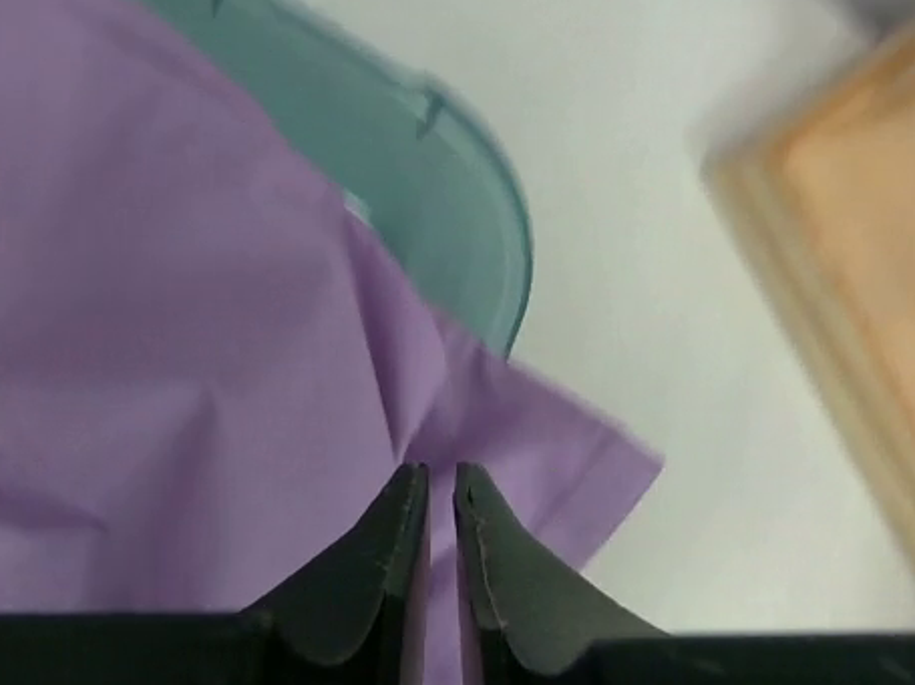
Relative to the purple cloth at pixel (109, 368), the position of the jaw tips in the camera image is lower.
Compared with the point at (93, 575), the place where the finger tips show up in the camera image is higher.
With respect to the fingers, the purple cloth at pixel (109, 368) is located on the left.
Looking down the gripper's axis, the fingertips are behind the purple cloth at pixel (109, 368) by 3.4 in.
